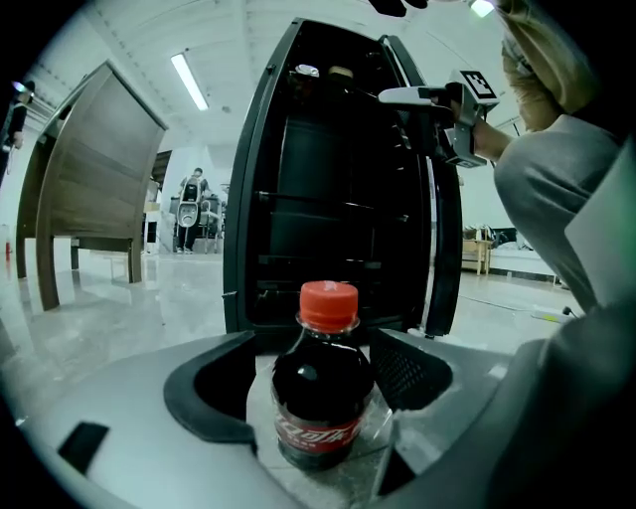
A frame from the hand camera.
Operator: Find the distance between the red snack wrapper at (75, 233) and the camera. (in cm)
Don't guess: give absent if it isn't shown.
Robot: absent
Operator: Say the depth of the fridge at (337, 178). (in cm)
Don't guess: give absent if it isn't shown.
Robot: Around 52.6 cm.
